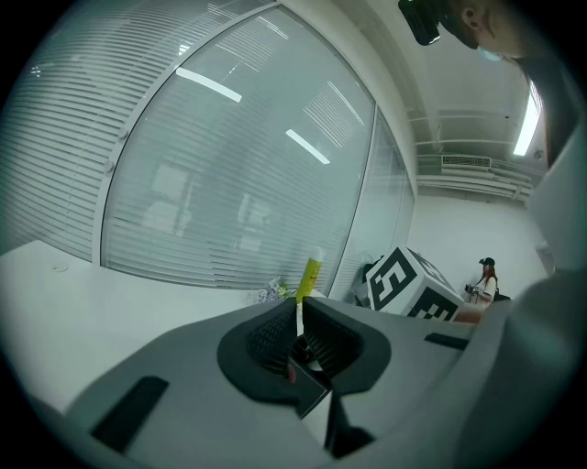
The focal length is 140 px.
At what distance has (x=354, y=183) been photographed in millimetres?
793

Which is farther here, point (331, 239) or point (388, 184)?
point (388, 184)

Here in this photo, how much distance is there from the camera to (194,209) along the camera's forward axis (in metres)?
0.36

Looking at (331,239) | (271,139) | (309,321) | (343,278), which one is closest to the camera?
(309,321)

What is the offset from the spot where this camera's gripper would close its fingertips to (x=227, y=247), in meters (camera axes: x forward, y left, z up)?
(0.333, 0.236, 0.004)

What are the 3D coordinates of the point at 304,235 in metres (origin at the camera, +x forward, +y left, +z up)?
(0.630, -0.042, -0.011)

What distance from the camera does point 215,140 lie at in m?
0.35

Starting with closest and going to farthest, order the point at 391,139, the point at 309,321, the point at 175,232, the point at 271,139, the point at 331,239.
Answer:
the point at 309,321 < the point at 175,232 < the point at 271,139 < the point at 331,239 < the point at 391,139

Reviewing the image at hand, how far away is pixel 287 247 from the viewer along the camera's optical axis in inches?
23.22

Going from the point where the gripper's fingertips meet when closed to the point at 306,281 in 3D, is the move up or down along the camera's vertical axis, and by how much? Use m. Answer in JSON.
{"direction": "down", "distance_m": 0.137}

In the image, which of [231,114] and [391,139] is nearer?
[231,114]

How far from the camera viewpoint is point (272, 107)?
41.7cm

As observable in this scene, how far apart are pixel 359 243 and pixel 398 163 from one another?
4.066ft

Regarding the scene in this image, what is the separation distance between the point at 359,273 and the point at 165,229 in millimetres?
1247

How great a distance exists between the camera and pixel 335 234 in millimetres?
767

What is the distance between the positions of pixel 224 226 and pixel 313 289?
0.56m

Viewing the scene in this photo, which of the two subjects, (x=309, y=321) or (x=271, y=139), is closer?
(x=309, y=321)

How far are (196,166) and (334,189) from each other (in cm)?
61.2

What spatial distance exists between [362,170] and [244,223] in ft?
2.69

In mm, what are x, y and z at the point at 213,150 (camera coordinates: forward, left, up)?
(350, 249, 254)

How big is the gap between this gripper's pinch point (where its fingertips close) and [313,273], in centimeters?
43.4

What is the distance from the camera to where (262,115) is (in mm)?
406

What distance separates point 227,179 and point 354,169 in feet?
2.37

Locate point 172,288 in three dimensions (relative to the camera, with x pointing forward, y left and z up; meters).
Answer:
(0.316, 0.362, -0.163)

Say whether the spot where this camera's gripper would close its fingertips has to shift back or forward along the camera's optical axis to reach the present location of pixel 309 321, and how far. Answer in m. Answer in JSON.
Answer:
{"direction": "back", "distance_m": 0.019}

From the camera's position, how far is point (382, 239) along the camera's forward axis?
1.28m

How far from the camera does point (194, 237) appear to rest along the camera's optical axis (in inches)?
14.68
